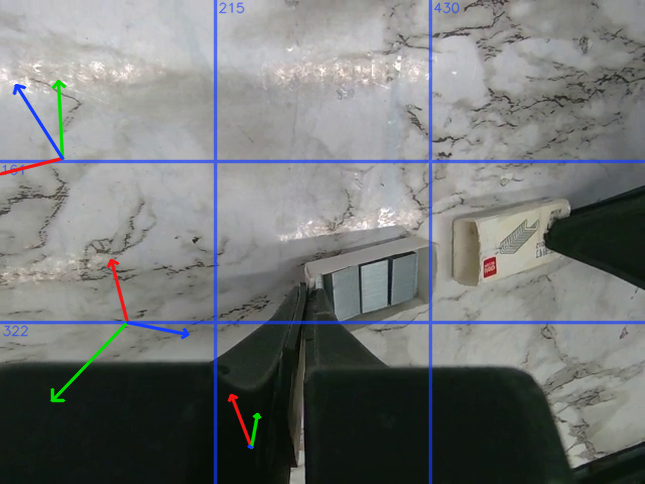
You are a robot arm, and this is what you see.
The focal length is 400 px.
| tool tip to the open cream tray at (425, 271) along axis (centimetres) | 2 |
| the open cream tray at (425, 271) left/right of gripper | right |
